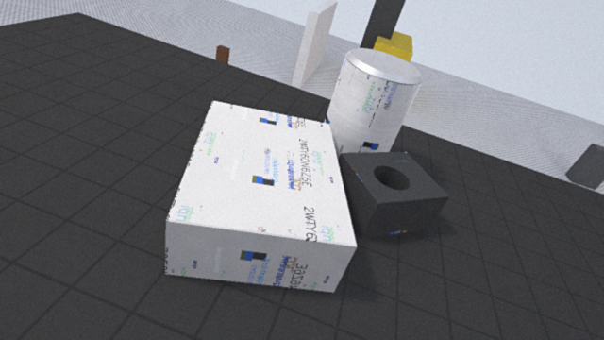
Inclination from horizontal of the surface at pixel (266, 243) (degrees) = 90
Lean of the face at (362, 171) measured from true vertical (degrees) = 89
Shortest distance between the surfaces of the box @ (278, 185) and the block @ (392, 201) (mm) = 9
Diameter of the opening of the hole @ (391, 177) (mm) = 33
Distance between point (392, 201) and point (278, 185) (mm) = 92
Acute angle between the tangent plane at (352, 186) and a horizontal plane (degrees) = 90
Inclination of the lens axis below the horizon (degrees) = 35
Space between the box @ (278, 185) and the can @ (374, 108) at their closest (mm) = 7
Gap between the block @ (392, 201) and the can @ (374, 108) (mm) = 6
